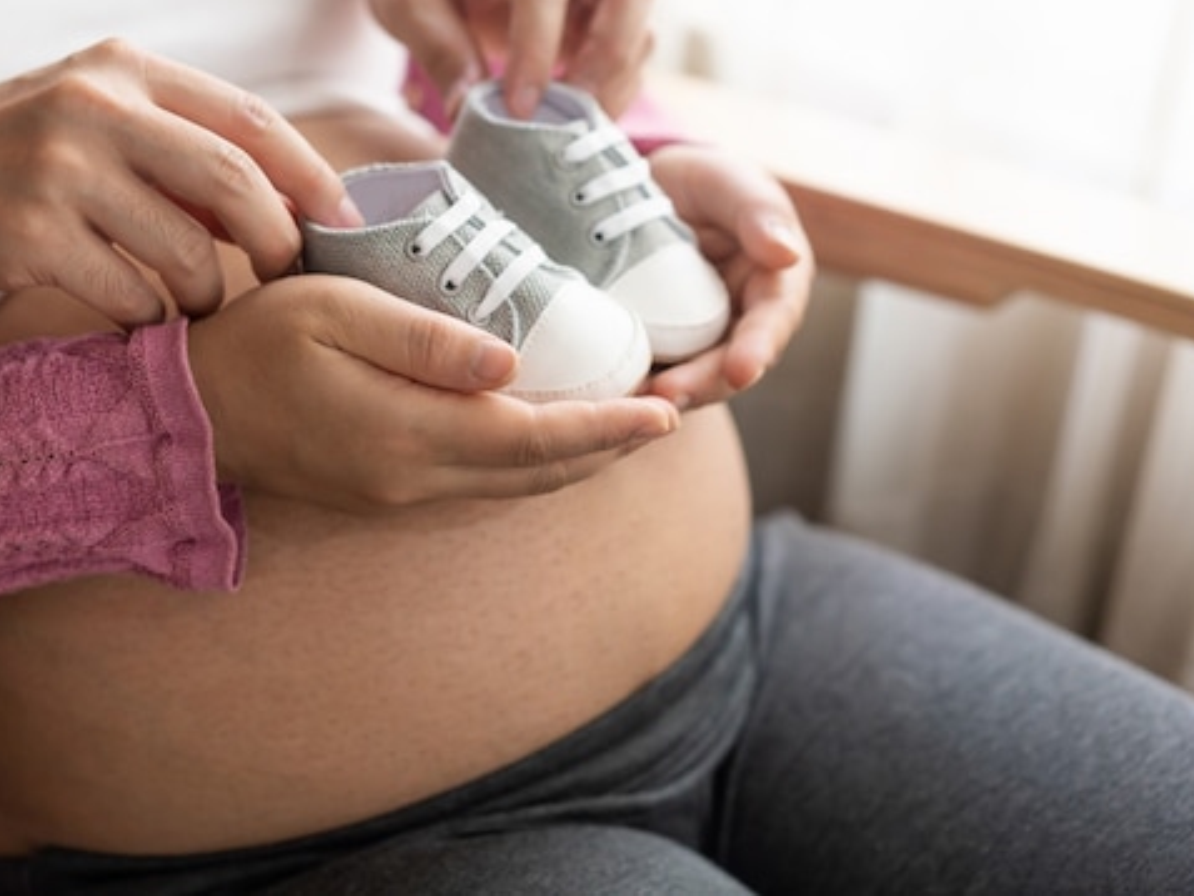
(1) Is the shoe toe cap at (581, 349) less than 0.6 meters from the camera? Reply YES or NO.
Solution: NO.
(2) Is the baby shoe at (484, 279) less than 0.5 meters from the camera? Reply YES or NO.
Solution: NO.
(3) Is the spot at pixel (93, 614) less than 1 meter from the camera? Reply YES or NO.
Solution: YES.
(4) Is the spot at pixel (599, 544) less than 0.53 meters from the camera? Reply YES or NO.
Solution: NO.
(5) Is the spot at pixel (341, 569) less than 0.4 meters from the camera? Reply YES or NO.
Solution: NO.
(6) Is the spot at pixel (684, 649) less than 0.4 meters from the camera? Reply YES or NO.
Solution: NO.
